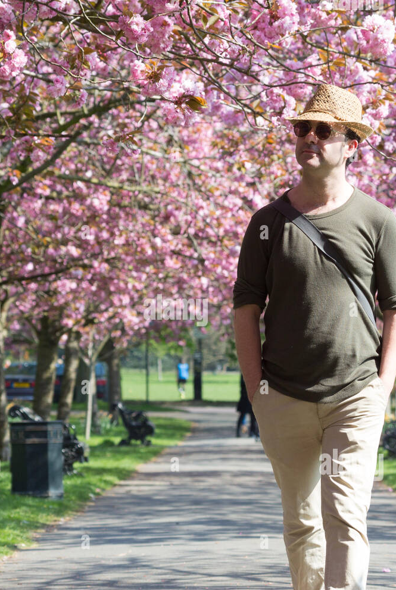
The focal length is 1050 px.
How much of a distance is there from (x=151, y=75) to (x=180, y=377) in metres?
47.9

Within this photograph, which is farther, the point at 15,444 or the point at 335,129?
the point at 15,444

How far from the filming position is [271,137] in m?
10.3

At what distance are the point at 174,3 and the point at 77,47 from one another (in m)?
1.09

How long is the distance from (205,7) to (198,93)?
1.80 feet

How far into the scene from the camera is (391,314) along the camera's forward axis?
4.37m

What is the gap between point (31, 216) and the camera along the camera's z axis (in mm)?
18718

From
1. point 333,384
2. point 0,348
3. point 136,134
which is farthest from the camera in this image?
point 0,348

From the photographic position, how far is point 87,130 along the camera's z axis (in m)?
11.7

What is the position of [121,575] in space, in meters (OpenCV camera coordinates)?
(-0.54, 1.99, 7.39)

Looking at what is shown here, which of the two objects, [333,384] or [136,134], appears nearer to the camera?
[333,384]

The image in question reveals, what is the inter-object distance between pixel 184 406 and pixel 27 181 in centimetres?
3398

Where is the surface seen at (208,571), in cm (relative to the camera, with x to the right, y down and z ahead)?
(7, 198, 745)

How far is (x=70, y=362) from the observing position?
24.4m

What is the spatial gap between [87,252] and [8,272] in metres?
1.41

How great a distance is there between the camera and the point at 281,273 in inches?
169

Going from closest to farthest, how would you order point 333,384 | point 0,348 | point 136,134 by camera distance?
point 333,384 → point 136,134 → point 0,348

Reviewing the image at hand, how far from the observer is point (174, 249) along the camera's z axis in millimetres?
18356

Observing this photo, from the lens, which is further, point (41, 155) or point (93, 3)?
point (41, 155)

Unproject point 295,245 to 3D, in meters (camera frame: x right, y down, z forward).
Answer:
(0.39, -0.20, 4.27)

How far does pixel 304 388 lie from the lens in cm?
421

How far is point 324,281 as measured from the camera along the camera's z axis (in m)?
4.23

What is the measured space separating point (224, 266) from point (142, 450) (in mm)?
5587
